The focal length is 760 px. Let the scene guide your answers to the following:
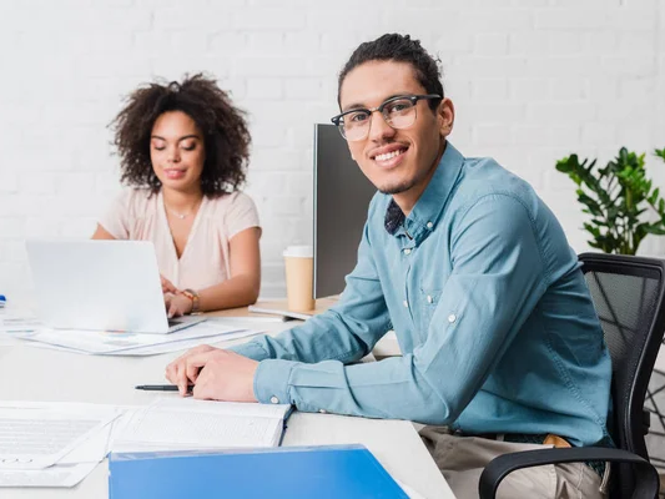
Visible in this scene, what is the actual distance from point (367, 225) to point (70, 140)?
1582 millimetres

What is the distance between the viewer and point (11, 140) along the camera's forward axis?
263 cm

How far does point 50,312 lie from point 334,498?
1040 mm

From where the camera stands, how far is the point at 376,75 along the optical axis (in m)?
1.18

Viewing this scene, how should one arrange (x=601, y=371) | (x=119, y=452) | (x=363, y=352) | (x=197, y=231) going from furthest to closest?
1. (x=197, y=231)
2. (x=363, y=352)
3. (x=601, y=371)
4. (x=119, y=452)

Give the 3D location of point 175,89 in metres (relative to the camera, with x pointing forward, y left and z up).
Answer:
(2.47, 0.52, 0.53)

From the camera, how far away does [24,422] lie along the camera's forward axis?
0.93 metres

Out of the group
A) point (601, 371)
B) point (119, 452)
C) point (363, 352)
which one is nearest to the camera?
point (119, 452)

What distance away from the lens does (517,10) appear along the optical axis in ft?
8.85

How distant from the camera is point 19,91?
8.60ft

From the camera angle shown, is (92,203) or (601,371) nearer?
(601,371)

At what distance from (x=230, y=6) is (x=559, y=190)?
52.8 inches

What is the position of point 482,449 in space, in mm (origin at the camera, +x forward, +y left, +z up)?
(1149, -227, -303)

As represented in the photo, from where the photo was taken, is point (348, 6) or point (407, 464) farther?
point (348, 6)

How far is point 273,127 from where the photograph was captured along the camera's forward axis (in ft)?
8.72

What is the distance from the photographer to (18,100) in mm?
2624

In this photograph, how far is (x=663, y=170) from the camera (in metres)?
2.77

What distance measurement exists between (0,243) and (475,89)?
178 cm

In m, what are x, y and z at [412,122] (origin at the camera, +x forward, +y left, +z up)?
(1.19, -0.12, 0.20)

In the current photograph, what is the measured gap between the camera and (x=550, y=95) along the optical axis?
2728mm

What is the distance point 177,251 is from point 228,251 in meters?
0.16

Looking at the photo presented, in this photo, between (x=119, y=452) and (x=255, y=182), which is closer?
(x=119, y=452)

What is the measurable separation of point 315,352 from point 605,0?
201 cm
